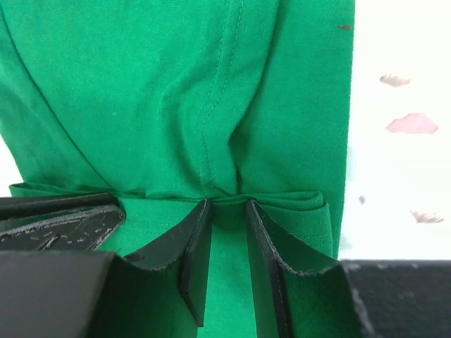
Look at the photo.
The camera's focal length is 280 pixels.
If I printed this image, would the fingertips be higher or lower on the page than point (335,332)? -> higher
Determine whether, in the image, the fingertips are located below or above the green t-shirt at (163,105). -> below
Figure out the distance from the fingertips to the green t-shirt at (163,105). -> 6.2cm
